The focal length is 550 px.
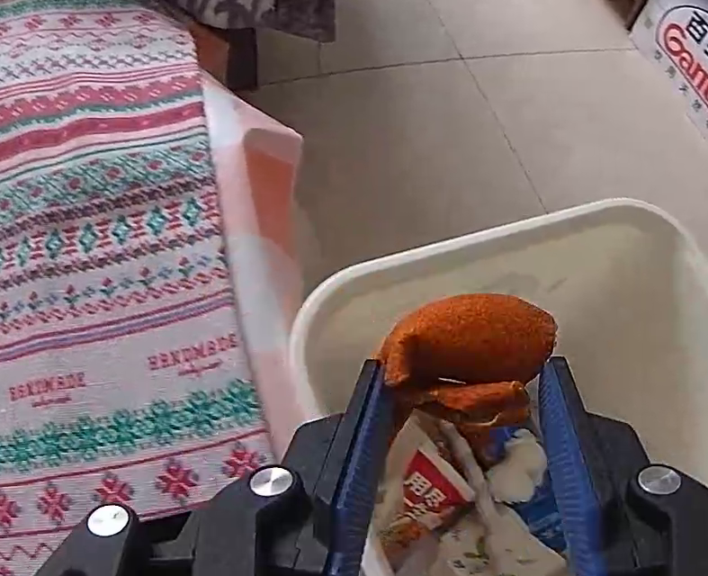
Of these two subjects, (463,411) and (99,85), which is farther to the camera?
(99,85)

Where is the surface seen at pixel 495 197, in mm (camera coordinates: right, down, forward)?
(154, -99, 591)

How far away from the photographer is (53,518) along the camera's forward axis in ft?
0.615

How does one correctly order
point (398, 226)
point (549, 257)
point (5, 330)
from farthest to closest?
point (398, 226)
point (549, 257)
point (5, 330)

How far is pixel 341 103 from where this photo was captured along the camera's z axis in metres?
0.637

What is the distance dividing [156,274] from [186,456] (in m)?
0.079

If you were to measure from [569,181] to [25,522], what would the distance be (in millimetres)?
619

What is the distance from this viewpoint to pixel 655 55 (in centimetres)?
70.9

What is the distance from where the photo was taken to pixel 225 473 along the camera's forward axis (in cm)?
20.2

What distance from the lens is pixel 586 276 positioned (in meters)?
0.319

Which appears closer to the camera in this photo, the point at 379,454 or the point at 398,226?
the point at 379,454

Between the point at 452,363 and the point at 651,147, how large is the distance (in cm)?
68.3

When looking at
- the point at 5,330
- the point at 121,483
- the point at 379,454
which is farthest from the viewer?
the point at 5,330

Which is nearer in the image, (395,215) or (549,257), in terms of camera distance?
(549,257)

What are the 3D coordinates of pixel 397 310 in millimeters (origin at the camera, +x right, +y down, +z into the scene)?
(20, 10, 263)

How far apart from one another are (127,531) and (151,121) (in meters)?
0.250

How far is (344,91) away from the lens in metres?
0.647

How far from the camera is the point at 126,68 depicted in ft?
0.994

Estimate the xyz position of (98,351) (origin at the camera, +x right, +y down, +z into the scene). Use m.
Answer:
(-0.110, 0.028, 0.219)

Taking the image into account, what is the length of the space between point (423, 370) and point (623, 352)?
271mm

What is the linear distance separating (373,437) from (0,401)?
0.642 feet

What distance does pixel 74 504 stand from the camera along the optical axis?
19.1cm

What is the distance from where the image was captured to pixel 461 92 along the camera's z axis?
2.164 ft
